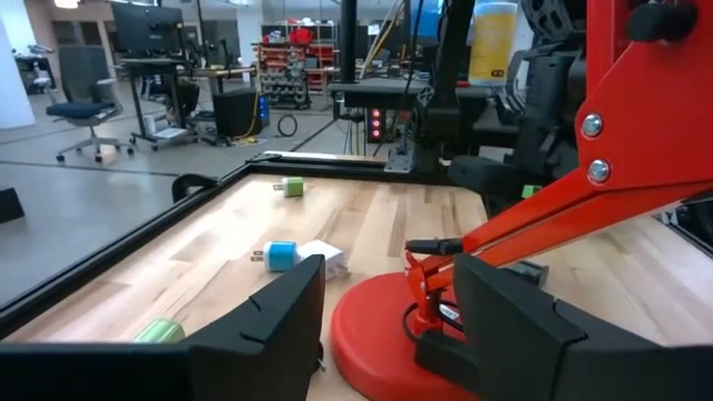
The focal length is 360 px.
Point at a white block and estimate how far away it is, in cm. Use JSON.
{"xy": [335, 262], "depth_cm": 40.4}
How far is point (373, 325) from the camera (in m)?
0.30
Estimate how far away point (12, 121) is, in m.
4.31
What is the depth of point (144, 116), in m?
4.16
